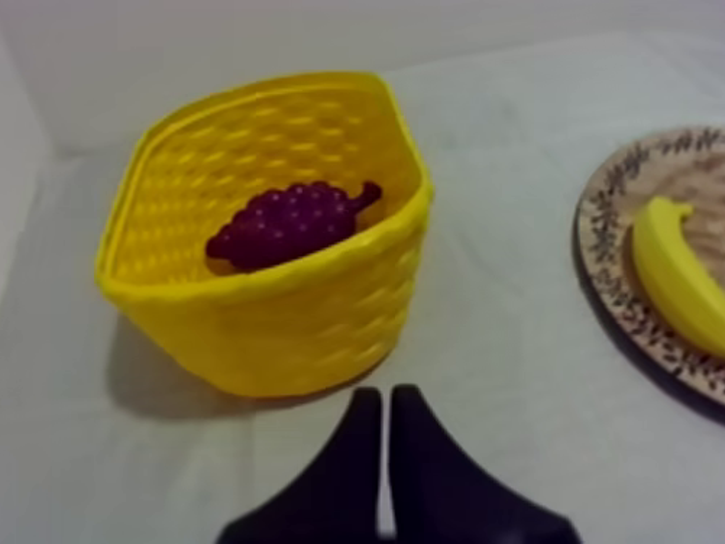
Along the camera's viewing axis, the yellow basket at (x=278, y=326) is 278 millimetres out.
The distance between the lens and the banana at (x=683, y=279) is 295 millimetres.
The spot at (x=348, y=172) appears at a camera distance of 463 millimetres.
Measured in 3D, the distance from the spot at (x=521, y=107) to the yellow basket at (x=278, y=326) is 391 millimetres.
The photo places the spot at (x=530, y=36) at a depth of 649 millimetres.
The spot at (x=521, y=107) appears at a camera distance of 546 millimetres.
